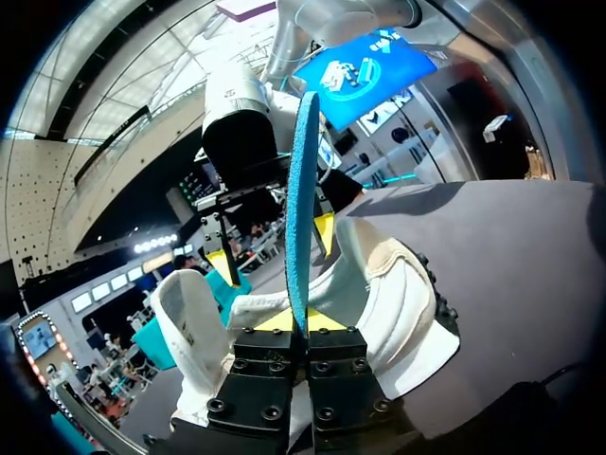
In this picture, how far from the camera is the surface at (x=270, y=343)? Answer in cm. 7.4 centimeters
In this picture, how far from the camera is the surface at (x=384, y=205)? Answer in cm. 56.0 centimeters
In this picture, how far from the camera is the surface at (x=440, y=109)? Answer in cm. 107.3 centimeters
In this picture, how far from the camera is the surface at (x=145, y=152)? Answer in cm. 409.5 centimeters
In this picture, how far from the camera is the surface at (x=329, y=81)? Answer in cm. 122.6 centimeters
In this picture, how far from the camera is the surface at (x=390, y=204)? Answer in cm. 52.7 centimeters
